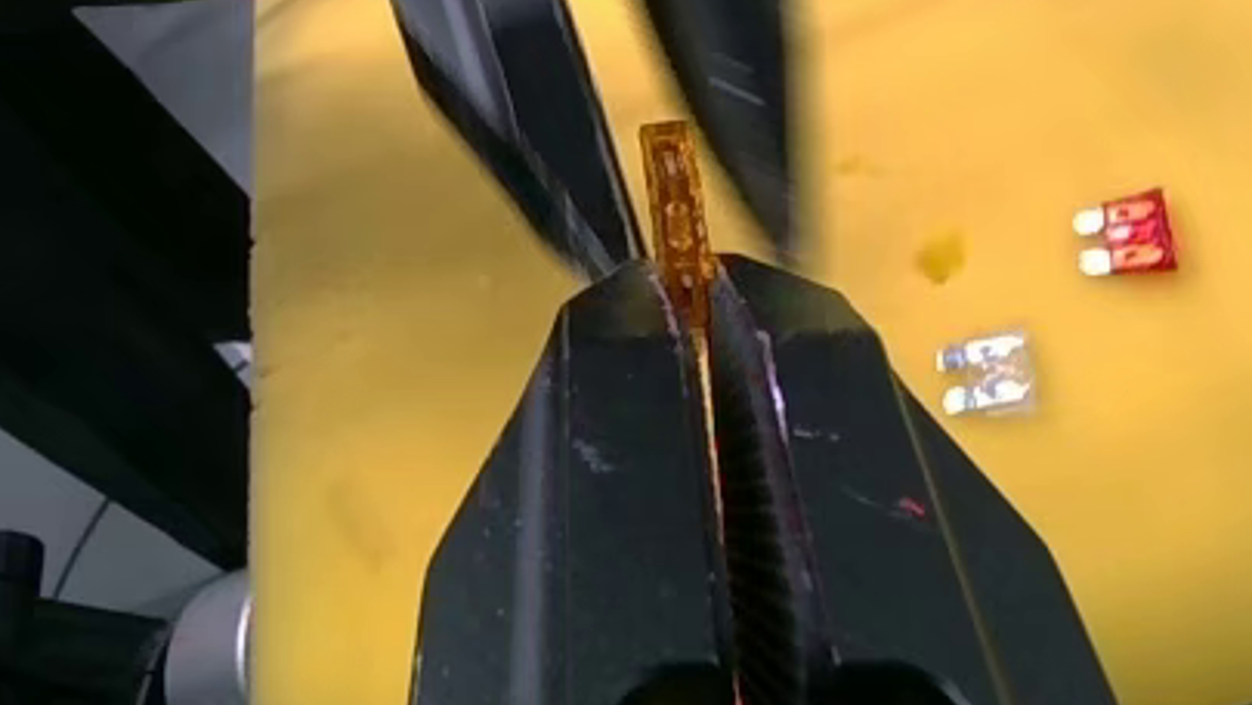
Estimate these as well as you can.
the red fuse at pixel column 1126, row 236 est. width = 18 millimetres
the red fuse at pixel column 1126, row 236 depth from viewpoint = 250 millimetres
